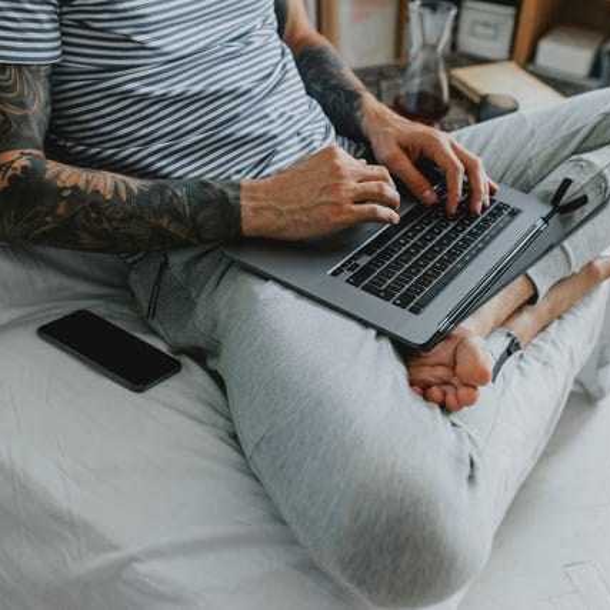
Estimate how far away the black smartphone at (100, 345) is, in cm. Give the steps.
Edges: (54, 319), (166, 380)
Physical span across the line of sight ≈ 15.4 cm
Apparent span = √((166 − 54)² + (380 − 319)²) = 128 px
Focal length ≈ 740 px
Depth = focal length × physical span ÷ apparent span = 740 × 15.4 ÷ 128 = 89.0 cm
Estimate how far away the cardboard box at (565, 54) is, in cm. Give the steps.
Edges: (536, 43), (596, 55)
Physical span across the line of sight ≈ 16.8 cm
Apparent span = √((596 − 536)² + (55 − 43)²) = 61 px
Depth = focal length × physical span ÷ apparent span = 740 × 16.8 ÷ 61 = 203.8 cm
